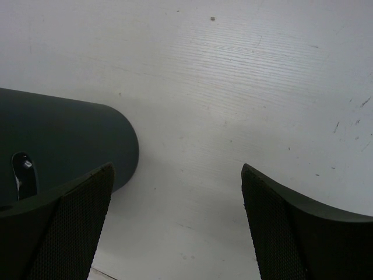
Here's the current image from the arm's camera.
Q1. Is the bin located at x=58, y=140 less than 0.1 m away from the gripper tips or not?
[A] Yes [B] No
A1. B

